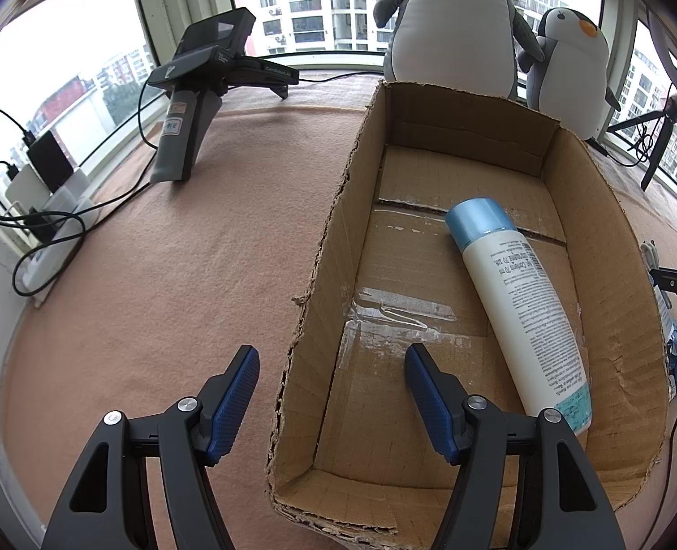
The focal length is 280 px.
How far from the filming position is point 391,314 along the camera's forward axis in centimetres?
14.3

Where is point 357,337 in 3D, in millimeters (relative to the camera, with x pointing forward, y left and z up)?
(137, -10, -32)

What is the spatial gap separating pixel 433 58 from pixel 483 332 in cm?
25.0

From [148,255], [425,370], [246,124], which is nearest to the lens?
[425,370]

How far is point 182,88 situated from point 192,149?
0.205 feet

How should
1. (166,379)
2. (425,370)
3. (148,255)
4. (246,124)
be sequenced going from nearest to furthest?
(425,370) → (166,379) → (148,255) → (246,124)

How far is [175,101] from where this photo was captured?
177 millimetres

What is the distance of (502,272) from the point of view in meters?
0.12

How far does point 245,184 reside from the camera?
0.670 ft

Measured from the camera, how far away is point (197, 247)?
178mm

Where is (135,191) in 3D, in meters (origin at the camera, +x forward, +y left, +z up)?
(0.228, 0.221, 0.092)

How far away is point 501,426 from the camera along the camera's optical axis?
0.06 meters

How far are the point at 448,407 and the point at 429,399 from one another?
13mm

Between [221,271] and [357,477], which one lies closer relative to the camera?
[357,477]

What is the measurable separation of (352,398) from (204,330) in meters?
0.09

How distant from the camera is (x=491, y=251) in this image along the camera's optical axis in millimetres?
122

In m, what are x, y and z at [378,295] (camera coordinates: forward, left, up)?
(0.148, -0.022, -0.011)

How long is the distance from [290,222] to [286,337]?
0.253 feet

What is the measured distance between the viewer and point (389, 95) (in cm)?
17.3

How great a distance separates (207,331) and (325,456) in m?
0.10

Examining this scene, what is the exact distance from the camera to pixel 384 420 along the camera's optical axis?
4.56 inches

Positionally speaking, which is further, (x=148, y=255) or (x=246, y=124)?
(x=246, y=124)

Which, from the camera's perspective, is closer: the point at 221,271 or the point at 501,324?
the point at 501,324
